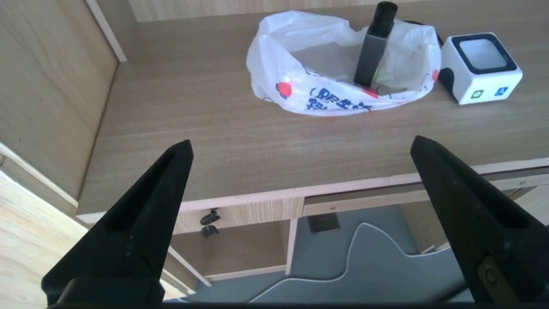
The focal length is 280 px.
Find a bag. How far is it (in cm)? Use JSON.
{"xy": [304, 51], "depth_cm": 53.6}
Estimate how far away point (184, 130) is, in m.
0.45
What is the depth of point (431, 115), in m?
0.47
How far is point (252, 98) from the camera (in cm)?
49.0
